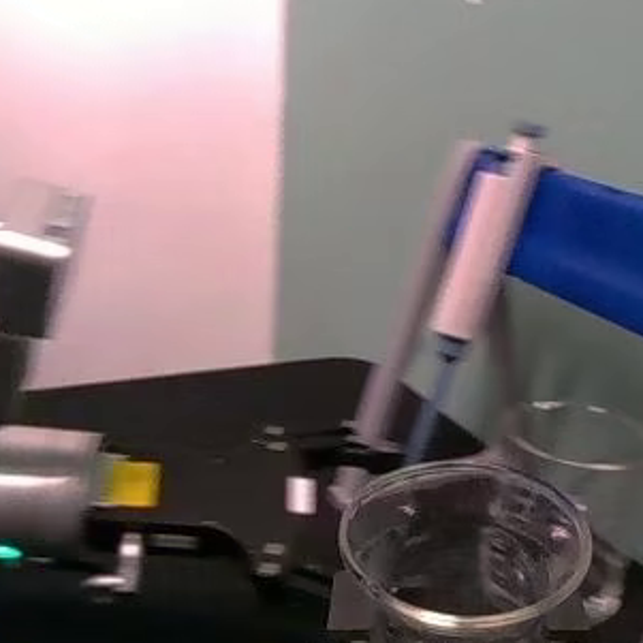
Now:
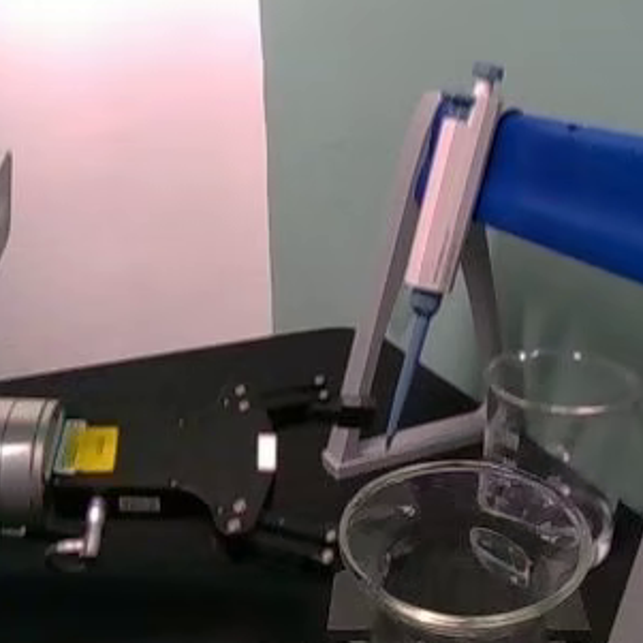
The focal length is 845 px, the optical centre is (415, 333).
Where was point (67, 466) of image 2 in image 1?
[106, 500]
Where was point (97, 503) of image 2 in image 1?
[133, 537]
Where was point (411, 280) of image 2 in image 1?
[437, 326]
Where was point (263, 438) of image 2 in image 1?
[294, 480]
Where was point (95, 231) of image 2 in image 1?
[102, 247]
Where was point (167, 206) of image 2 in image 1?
[176, 226]
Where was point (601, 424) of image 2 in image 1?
[614, 479]
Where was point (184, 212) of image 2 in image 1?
[192, 233]
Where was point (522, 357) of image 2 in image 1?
[540, 409]
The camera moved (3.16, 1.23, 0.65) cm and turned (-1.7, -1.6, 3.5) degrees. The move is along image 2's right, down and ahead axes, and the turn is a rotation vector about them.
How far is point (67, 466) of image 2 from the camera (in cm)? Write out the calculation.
In image 1: (106, 500)
Lens distortion: small
Without the rotation = (106, 500) rotated by (1.7, 1.6, -3.5) degrees = (144, 490)
Disparity in x = 144 - 67 = 77 px
Pixels from centre = 144 - 415 = -271 px
Depth = (focal length * move right - pixels from centre * move ahead) / disparity = (845 * 3.16 - (-271) * 0.65) / 77 = (2670.2 - (-176.15)) / 77 = 2846.35 / 77 = 37.0 cm
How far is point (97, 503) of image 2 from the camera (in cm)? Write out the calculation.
In image 1: (133, 537)
Lens distortion: small
Without the rotation = (133, 537) rotated by (1.7, 1.6, -3.5) degrees = (173, 525)
Disparity in x = 173 - 97 = 76 px
Pixels from centre = 173 - 415 = -242 px
Depth = (focal length * move right - pixels from centre * move ahead) / disparity = (845 * 3.16 - (-242) * 0.65) / 76 = (2670.2 - (-157.3)) / 76 = 2827.5 / 76 = 37.2 cm
